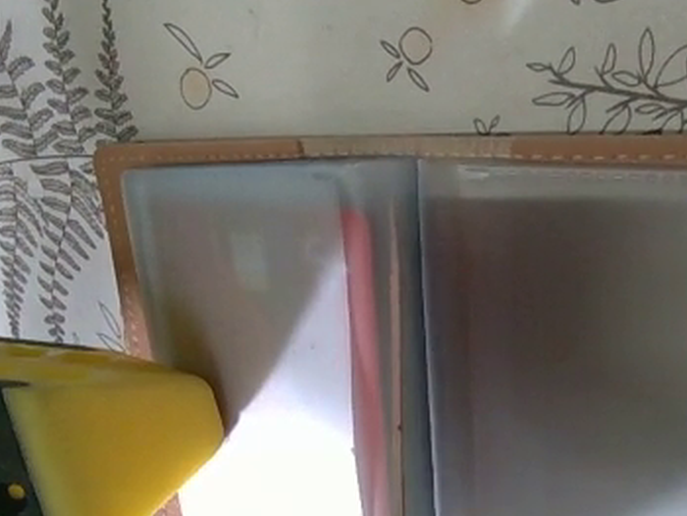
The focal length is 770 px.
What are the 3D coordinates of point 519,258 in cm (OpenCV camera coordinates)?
(2.7, 0.0, 11.7)

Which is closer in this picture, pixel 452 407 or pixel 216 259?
pixel 452 407

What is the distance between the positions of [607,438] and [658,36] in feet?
0.19

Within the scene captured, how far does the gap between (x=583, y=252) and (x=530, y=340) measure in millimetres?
17

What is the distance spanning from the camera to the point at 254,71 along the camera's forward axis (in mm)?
146

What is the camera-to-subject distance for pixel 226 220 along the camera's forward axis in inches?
5.95

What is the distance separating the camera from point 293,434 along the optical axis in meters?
0.16

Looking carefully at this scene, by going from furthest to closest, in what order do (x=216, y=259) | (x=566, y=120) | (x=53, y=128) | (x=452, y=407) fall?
(x=53, y=128)
(x=216, y=259)
(x=452, y=407)
(x=566, y=120)

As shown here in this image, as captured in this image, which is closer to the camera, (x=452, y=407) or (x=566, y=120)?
(x=566, y=120)

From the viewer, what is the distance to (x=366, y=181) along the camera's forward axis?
0.13 metres

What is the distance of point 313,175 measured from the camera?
135 mm

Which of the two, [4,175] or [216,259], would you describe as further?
[4,175]

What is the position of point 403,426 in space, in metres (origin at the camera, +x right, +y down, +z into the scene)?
(0.011, 0.030, 0.135)

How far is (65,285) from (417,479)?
114mm

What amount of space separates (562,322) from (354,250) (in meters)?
0.04

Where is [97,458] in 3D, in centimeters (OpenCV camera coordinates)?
(-4.2, 3.4, 13.1)

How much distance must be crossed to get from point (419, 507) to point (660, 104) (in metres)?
0.08

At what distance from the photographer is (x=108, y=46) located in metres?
0.17

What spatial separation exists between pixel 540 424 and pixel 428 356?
0.076 ft

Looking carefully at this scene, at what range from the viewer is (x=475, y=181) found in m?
0.12

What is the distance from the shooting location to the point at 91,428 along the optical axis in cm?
13.1

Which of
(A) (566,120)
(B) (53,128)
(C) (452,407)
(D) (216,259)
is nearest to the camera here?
(A) (566,120)

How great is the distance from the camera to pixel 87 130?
0.597ft
